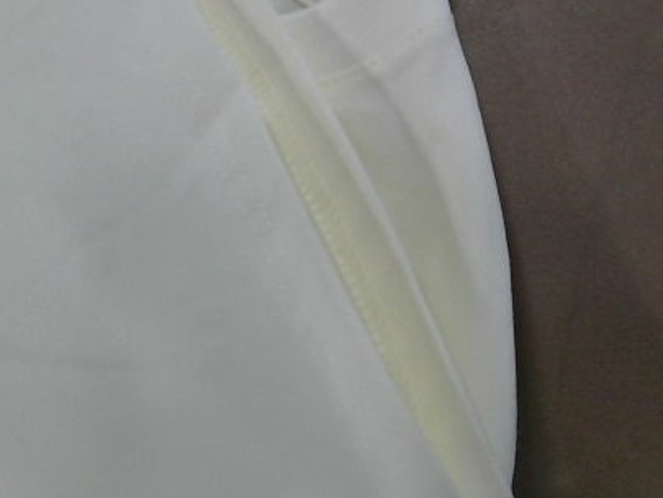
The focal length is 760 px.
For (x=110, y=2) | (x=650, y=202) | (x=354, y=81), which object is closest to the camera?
(x=650, y=202)

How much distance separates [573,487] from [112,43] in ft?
0.55

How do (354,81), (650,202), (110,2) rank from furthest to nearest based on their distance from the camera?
1. (110,2)
2. (354,81)
3. (650,202)

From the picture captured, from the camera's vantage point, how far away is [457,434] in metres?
0.17

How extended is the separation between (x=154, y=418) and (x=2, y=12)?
129 millimetres

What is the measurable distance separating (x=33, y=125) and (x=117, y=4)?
42 mm

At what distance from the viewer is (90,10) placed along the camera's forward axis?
22.1 cm

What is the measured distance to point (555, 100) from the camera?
178mm

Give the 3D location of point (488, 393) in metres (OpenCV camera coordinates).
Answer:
(0.037, 0.034, 0.175)

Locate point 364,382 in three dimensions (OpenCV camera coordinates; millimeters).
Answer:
(8, 32, 185)

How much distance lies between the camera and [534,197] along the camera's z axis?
17.8 centimetres

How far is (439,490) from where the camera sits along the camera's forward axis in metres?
0.17

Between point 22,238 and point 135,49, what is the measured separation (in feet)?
0.20

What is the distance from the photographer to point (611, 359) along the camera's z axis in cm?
16.9

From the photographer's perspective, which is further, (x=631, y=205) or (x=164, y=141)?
(x=164, y=141)

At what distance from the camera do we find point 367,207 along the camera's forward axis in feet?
0.62

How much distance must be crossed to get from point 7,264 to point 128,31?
74 millimetres

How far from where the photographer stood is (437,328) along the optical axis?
18.0cm

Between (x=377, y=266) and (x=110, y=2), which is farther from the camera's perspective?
(x=110, y=2)

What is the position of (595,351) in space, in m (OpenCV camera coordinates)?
(0.060, 0.023, 0.170)

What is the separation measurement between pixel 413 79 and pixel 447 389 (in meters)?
0.08

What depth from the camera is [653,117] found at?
0.560ft

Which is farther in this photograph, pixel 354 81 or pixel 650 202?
pixel 354 81
